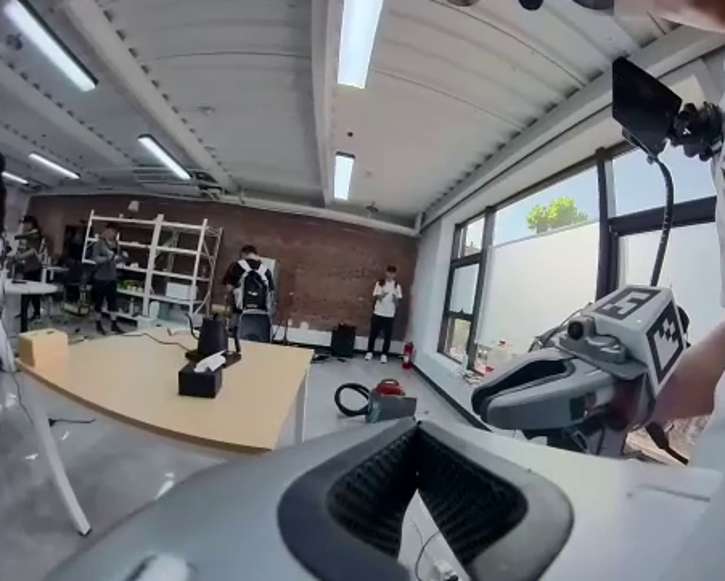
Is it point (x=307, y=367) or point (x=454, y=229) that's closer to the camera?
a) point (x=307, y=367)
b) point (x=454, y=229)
a
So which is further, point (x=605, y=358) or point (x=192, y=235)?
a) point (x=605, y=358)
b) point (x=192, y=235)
b
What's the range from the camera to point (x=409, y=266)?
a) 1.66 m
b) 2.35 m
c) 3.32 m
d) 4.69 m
d
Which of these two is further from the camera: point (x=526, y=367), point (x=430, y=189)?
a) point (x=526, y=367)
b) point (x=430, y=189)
b
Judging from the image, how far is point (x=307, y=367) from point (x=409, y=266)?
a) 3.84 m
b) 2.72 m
a
